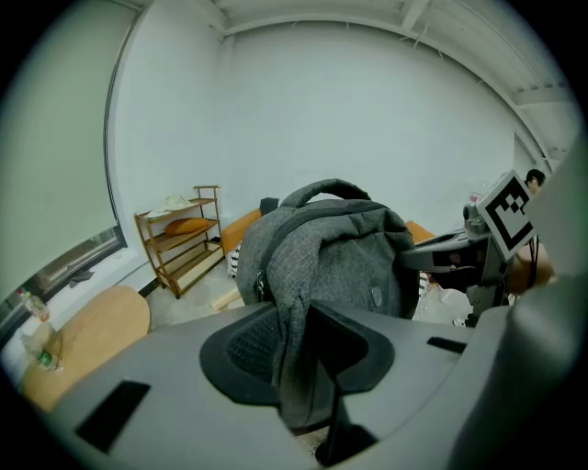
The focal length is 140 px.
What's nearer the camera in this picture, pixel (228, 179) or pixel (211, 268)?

Pixel (211, 268).

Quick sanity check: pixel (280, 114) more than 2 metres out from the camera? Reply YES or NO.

NO.

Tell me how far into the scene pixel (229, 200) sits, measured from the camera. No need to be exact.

1.8 metres.

